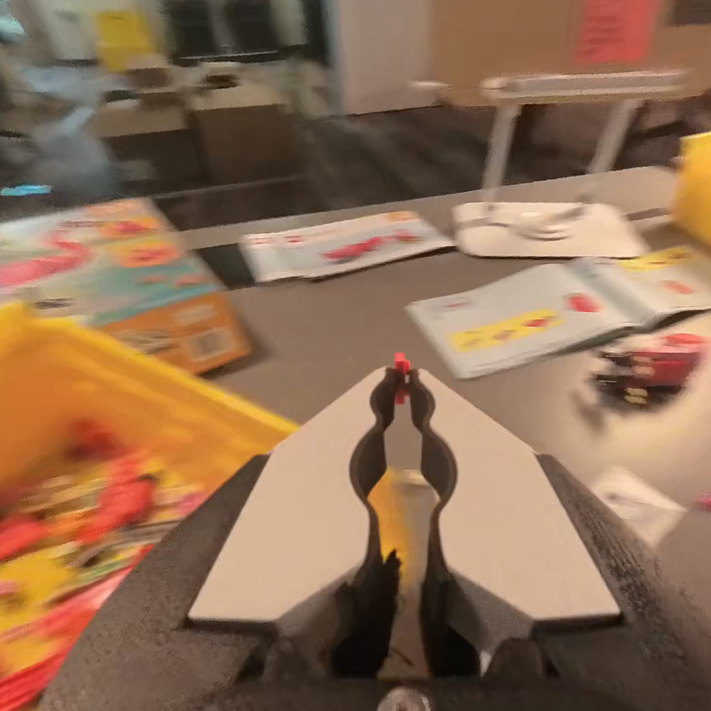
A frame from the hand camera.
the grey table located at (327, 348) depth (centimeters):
42.3
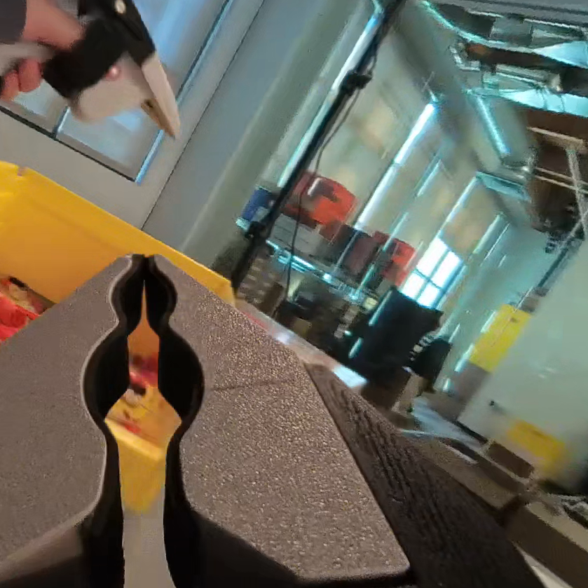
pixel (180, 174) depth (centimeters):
376.6
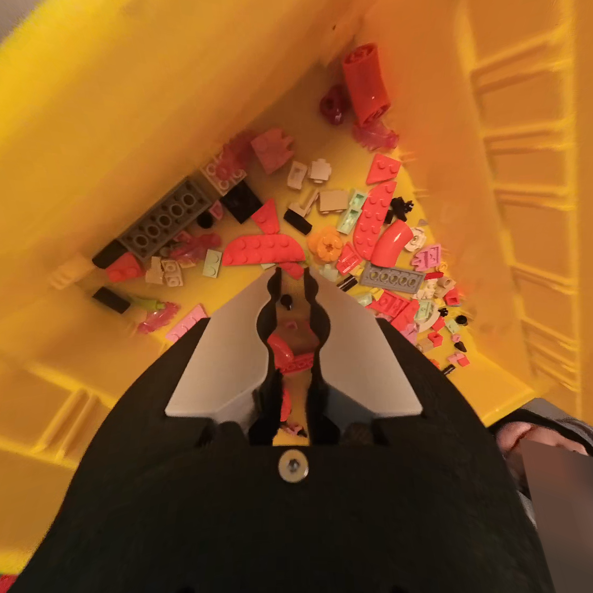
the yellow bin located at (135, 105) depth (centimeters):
4.6
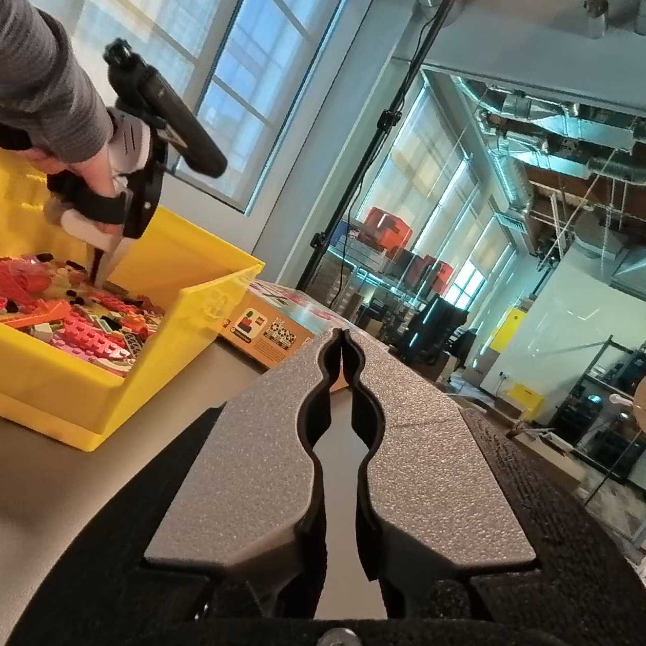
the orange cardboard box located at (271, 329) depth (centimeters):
46.3
